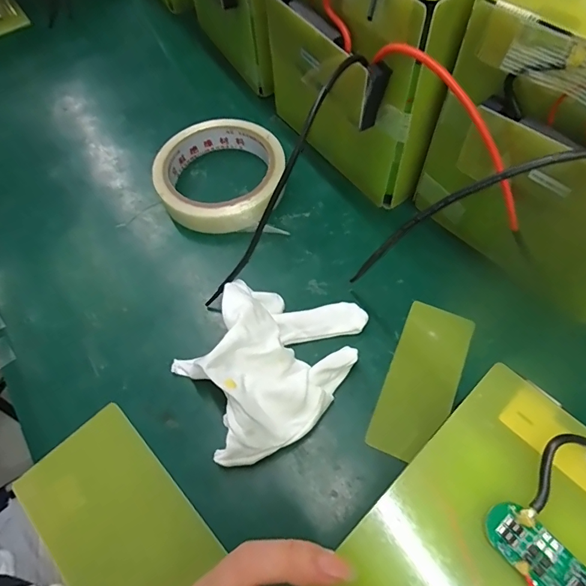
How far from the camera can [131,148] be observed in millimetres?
364

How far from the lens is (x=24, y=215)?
1.091 ft

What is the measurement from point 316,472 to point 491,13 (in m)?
0.242

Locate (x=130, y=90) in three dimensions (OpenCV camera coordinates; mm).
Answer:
(-162, -201, 413)

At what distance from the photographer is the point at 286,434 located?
0.222 meters

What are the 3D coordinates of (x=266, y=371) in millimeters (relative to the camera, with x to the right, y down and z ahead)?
(-15, 44, 232)

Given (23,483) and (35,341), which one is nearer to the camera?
(23,483)

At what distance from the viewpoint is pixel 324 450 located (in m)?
0.233

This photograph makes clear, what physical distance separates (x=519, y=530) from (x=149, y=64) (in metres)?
0.493

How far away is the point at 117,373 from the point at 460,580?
0.694ft

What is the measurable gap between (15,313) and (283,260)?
0.187m

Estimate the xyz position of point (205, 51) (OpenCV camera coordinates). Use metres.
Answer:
(-0.094, -0.257, 0.442)

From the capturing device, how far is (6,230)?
1.063 ft

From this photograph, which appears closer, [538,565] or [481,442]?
[538,565]

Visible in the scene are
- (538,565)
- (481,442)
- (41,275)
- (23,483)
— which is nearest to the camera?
(538,565)

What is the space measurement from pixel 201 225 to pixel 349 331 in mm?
131

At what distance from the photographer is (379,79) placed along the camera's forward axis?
227 mm

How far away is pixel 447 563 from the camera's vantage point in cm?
14.4

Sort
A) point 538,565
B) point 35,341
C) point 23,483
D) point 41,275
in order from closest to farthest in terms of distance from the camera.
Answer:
point 538,565, point 23,483, point 35,341, point 41,275

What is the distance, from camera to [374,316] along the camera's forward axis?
272 mm

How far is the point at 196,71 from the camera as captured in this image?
1.407 ft

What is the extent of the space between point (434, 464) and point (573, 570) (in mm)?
52

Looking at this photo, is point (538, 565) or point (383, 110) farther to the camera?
point (383, 110)
